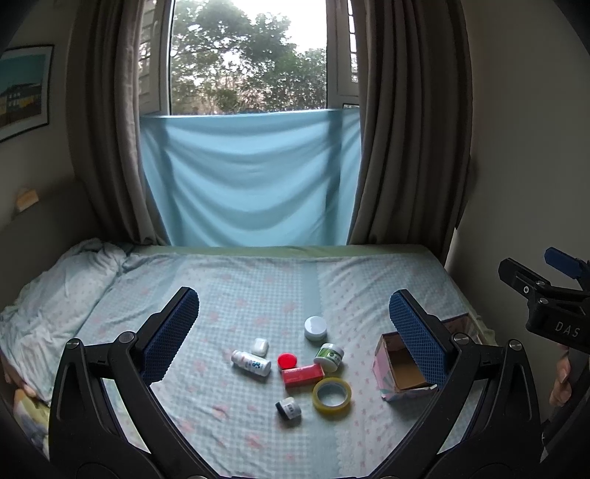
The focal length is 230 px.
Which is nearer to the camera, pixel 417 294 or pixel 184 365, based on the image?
pixel 184 365

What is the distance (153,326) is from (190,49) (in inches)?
53.08

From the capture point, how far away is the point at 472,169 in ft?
2.673

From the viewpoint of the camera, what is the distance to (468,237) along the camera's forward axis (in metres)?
0.886

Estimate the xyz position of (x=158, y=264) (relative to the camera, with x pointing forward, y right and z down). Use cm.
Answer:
(91.3, -63.9, 17.9)

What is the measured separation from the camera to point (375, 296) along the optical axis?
0.765 meters

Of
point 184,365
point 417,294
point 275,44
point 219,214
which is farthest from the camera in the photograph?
point 219,214

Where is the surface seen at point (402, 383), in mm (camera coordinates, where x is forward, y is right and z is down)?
(455, 288, 426)

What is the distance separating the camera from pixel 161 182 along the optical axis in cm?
113.6

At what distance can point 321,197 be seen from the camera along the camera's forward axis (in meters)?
1.199

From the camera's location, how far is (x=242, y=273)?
89.5 centimetres

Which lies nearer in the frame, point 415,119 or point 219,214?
point 415,119

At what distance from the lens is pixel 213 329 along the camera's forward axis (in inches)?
25.36

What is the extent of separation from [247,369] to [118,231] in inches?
43.20

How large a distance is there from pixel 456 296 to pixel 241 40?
1533 mm

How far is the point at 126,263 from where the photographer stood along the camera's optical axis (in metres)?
0.860

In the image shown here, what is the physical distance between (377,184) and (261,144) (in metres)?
0.587

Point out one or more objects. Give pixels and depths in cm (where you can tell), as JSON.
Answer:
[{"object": "rumpled quilt", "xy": [55, 291]}, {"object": "white bottle", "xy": [250, 363], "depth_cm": 51.5}, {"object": "white jar", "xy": [315, 328], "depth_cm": 62.5}, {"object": "small dark jar", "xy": [288, 407], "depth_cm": 40.0}, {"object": "green-labelled jar", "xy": [329, 355], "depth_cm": 51.7}, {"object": "red box", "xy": [303, 375], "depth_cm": 48.8}]
